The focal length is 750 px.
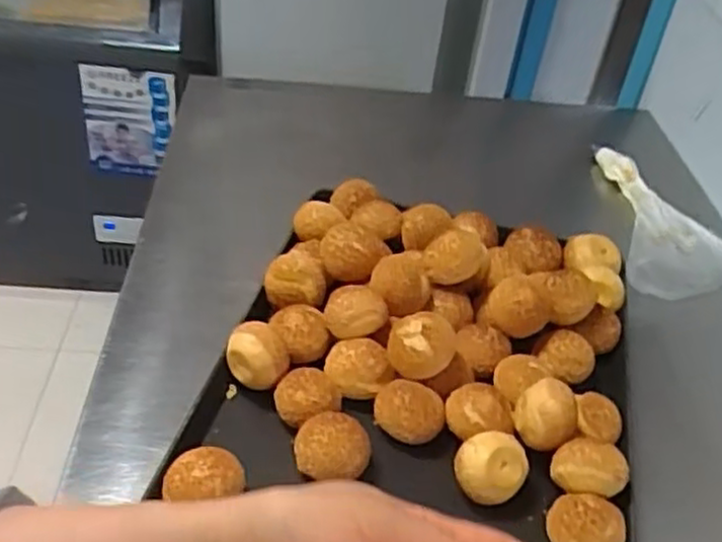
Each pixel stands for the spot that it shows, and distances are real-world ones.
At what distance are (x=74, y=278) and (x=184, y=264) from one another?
41.18 inches

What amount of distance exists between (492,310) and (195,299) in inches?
12.54

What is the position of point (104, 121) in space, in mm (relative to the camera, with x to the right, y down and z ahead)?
(-505, -282, 1499)

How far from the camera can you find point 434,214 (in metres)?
0.859

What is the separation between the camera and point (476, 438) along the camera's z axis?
64.4 cm

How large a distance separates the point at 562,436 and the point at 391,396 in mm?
154

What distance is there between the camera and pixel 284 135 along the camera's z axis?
43.29 inches

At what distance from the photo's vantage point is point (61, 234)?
1.706 m

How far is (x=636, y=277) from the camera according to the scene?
89.5 cm

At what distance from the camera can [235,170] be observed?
1102 millimetres

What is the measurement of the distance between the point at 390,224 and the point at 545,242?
0.177 metres

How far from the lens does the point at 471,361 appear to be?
0.759 m

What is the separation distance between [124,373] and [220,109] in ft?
2.051

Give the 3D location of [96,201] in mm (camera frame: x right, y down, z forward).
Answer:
(-578, -141, 1644)

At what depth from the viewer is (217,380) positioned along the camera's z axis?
723mm

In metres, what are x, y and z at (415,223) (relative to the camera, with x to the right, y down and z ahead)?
(0.058, -0.047, 0.856)

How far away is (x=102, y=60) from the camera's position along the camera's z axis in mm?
1385

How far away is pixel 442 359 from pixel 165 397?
0.866ft
